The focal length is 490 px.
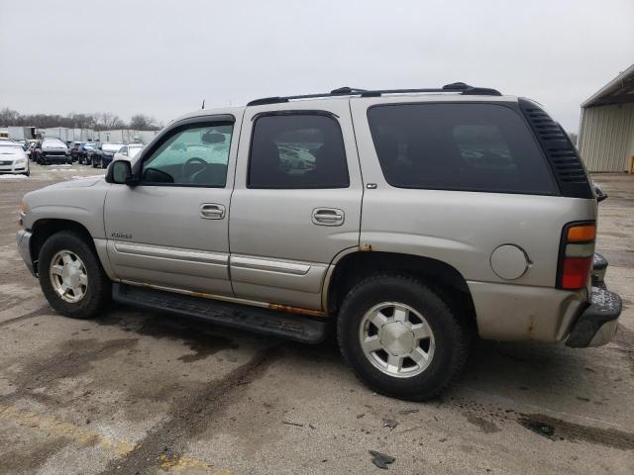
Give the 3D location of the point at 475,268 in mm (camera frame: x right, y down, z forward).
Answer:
(877, 173, 2711)

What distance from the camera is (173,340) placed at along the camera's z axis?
4.02 meters

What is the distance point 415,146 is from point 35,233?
144 inches

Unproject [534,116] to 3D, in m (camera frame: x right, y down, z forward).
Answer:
(1.20, -0.67, 2.71)

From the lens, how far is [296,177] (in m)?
3.28

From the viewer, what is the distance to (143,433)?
8.83 ft

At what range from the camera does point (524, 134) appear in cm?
270

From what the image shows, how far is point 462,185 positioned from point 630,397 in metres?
1.78

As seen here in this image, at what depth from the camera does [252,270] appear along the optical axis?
339 centimetres

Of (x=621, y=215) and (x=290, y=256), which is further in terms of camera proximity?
(x=621, y=215)

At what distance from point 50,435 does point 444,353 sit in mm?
2254

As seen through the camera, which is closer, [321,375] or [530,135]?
[530,135]

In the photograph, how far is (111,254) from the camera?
4062mm

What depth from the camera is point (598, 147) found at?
28781 millimetres

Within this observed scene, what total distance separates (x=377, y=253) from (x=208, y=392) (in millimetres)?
1409

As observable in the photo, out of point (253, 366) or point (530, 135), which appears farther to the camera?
point (253, 366)

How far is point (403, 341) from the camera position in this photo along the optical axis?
118 inches

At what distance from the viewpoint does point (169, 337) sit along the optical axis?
4.09 meters

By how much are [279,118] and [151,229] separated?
4.39ft

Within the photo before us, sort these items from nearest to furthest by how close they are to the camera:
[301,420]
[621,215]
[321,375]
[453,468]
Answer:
[453,468]
[301,420]
[321,375]
[621,215]

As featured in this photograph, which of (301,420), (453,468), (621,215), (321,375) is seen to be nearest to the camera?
(453,468)

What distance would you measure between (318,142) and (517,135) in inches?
48.3

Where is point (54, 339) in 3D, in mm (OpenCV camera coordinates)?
(-2152, 842, 4012)
